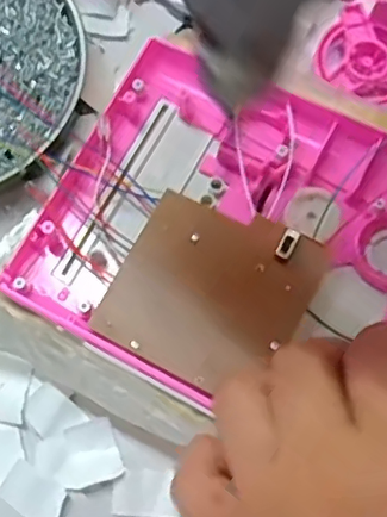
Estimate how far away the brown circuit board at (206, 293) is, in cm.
26.6
